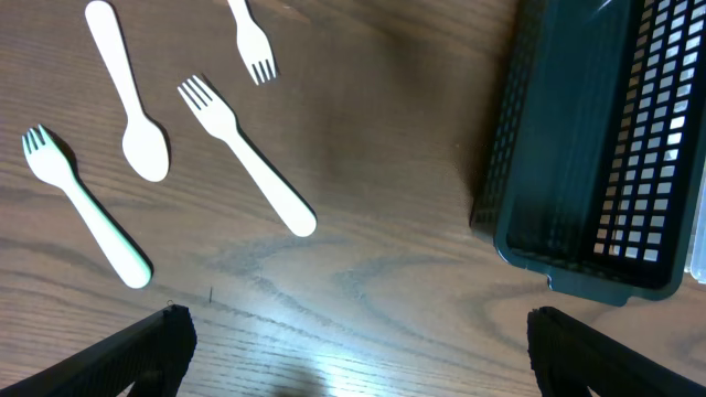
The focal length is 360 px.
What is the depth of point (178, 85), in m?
0.303
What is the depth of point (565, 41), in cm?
32.1
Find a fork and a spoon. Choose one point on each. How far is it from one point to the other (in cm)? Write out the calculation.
Fork: pixel (50, 165), depth ≈ 28.7 cm
Spoon: pixel (143, 138), depth ≈ 29.6 cm
Gap across the image ≈ 7.5 cm
Depth gap = 29.6 − 28.7 = 0.9 cm
Distance = √(gap across the image² + depth gap²) = √(7.5² + 0.9²) = 7.6 cm
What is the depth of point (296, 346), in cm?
29.9
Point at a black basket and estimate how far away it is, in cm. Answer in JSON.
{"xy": [585, 205], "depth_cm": 31.4}
